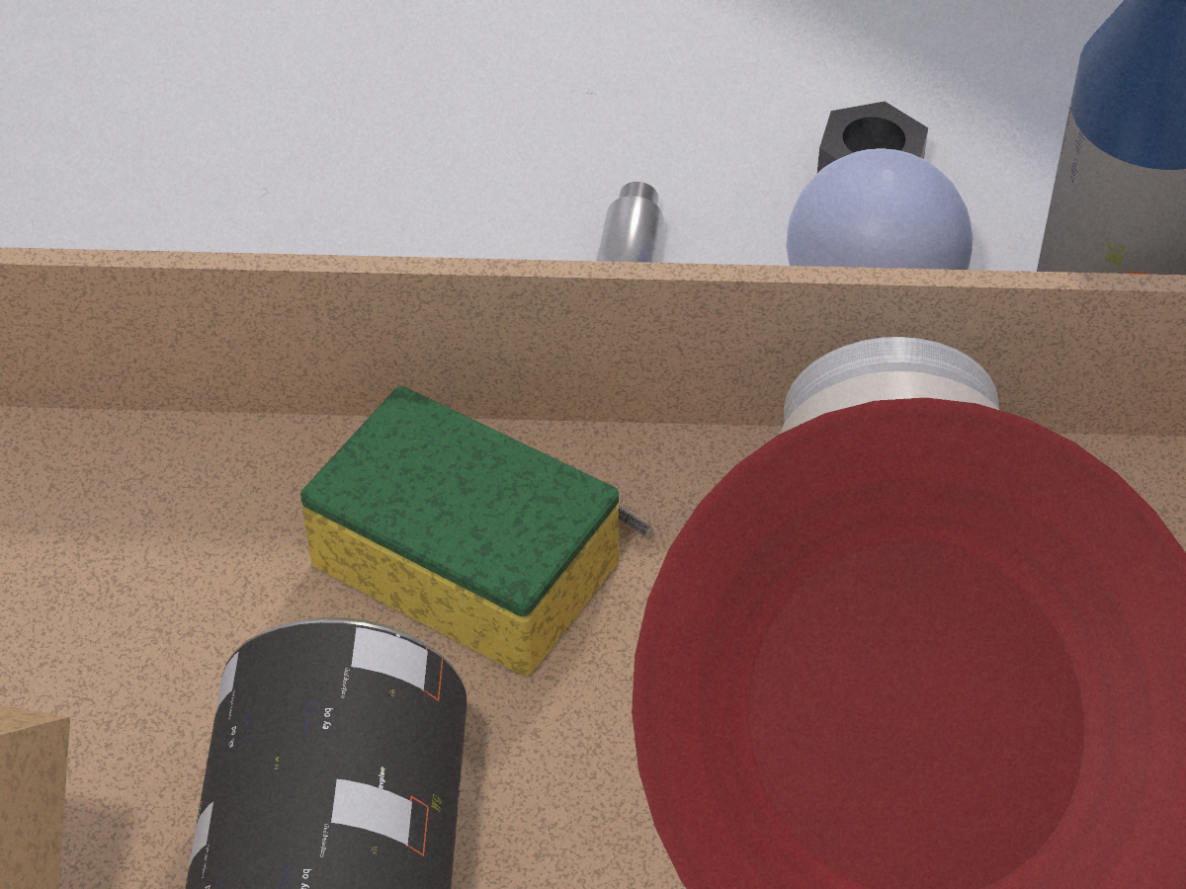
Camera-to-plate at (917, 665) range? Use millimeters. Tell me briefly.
About 664 millimeters from the camera.

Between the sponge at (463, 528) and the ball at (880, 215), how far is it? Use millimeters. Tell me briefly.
They're about 188 millimeters apart.

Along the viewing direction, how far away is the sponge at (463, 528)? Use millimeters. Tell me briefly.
It's about 731 millimeters away.

